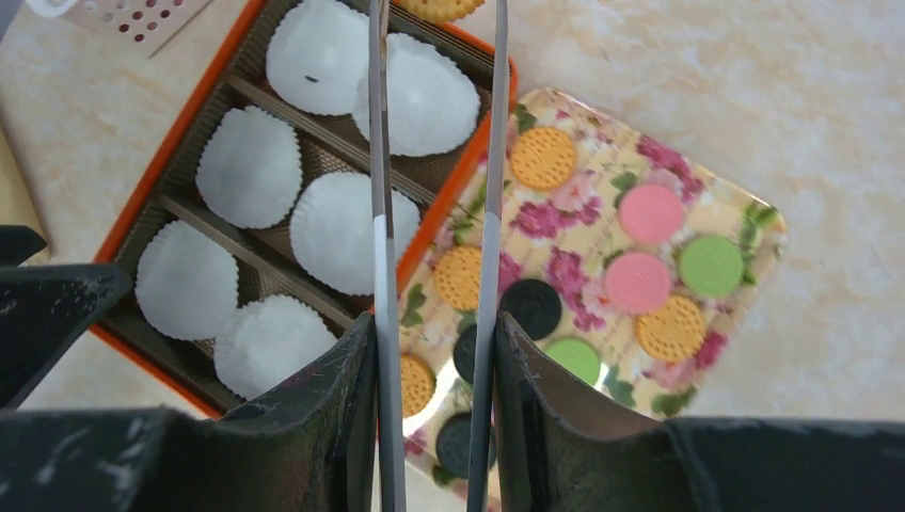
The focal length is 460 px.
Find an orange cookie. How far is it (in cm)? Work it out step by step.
Position in the image: (544, 149)
Opposite edges: (543, 127), (543, 189)
Span in the image = 189 − 127 = 62 px
True span ≈ 4.7 cm
Depth = focal length × true span / span in the image = 460 × 4.7 / 62 = 34.9 cm
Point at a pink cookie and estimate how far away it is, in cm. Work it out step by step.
Position in the image: (651, 213)
Opposite edges: (629, 191), (672, 234)
Span in the image = √((672 − 629)² + (234 − 191)²) = 61 px
True span ≈ 4.4 cm
Depth = focal length × true span / span in the image = 460 × 4.4 / 61 = 33.2 cm
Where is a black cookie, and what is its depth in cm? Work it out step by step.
Position in the image: (529, 301)
Opposite edges: (512, 285), (557, 326)
Span in the image = √((557 − 512)² + (326 − 285)²) = 61 px
True span ≈ 4.3 cm
Depth = focal length × true span / span in the image = 460 × 4.3 / 61 = 32.4 cm
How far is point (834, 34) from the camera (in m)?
0.34
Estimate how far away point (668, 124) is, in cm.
34.7
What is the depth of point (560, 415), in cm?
7.2
